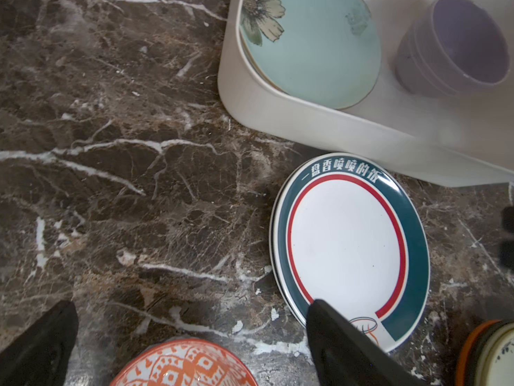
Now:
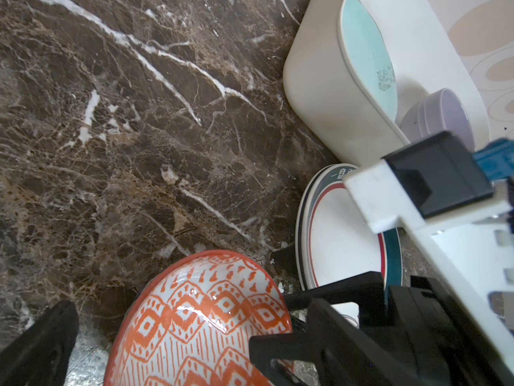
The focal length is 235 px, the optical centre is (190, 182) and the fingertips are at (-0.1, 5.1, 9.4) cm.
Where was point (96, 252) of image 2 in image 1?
[80, 353]
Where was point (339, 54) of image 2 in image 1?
[256, 84]
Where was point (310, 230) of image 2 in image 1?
[290, 248]
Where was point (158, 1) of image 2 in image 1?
[70, 100]
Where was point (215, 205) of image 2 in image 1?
[180, 264]
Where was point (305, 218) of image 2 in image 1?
[275, 242]
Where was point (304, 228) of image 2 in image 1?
[277, 253]
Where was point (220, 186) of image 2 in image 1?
[180, 243]
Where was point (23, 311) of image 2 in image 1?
out of view
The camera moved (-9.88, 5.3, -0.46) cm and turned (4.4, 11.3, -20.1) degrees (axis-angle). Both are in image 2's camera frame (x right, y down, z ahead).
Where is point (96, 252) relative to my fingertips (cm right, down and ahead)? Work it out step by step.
In image 1: (80, 353)
Lens distortion: small
With the camera's turn undone = (80, 353) rotated by (-4.4, -11.3, 20.1) degrees = (-63, 343)
Parallax in x = -63 - 96 = -159 px
Pixels from centre = -63 - 190 = -253 px
Depth = (focal length * move right - pixels from centre * move ahead) / parallax = (235 * (-9.88) - (-253) * (-0.46)) / (-159) = (-2321.8 - 116.38) / (-159) = -2438.18 / (-159) = 15.3 cm
Right of the camera: about -6.1 cm
Down from the camera: about 4.3 cm
From the fingertips = (right, down, depth) - fingertips = (-6.1, 4.3, 15.3) - (-0.1, 5.1, 9.4) = (-6.0, -0.8, 5.9) cm
Between the fingers? no
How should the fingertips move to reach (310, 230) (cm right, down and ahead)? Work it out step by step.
In image 1: (290, 248)
Lens distortion: small
With the camera's turn undone = (290, 248) rotated by (-4.4, -11.3, 20.1) degrees = (211, 286)
Parallax in x = 211 - 310 = -99 px
Pixels from centre = 211 - 190 = 21 px
Depth = (focal length * move right - pixels from centre * move ahead) / parallax = (235 * (-9.88) - 21 * (-0.46)) / (-99) = (-2321.8 - (-9.66)) / (-99) = -2312.14 / (-99) = 23.4 cm
Right of the camera: about 12.1 cm
Down from the camera: about 4.5 cm
From the fingertips = (right, down, depth) - fingertips = (12.1, 4.5, 23.4) - (-0.1, 5.1, 9.4) = (12.2, -0.6, 14.0) cm
Between the fingers? no
